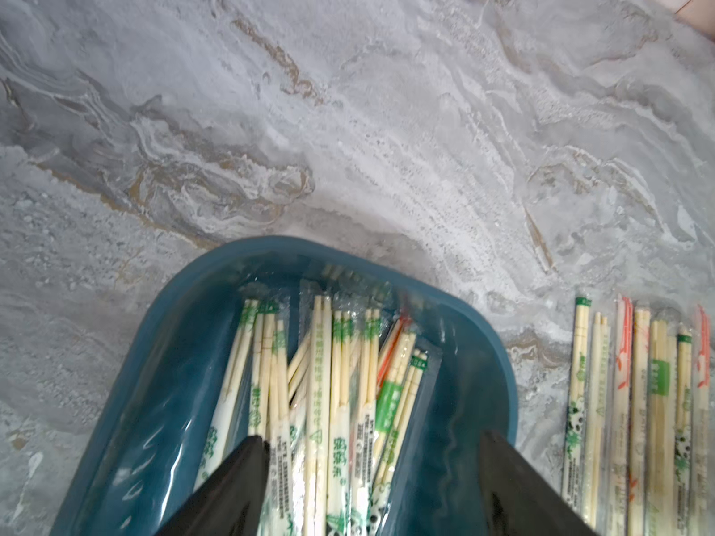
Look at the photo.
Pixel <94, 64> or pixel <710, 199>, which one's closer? pixel <94, 64>
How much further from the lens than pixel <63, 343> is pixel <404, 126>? roughly 0.060 m
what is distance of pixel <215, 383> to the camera roughly 0.166 m
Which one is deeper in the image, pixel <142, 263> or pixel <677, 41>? pixel <677, 41>
